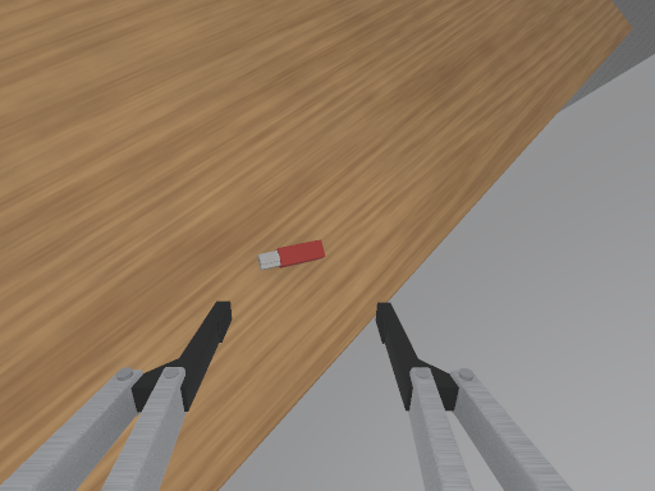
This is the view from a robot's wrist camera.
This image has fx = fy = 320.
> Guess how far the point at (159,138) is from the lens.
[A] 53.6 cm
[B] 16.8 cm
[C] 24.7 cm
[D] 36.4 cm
[C] 24.7 cm
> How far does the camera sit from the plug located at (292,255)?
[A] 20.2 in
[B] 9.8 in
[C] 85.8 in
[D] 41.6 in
[B] 9.8 in
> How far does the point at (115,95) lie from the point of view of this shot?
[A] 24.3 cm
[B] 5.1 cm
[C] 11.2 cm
[A] 24.3 cm
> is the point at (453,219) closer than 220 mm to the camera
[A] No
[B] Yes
[A] No
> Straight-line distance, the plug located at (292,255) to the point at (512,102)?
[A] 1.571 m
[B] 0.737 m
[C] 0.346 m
[C] 0.346 m
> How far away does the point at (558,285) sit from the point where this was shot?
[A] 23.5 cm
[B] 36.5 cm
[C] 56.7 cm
[A] 23.5 cm
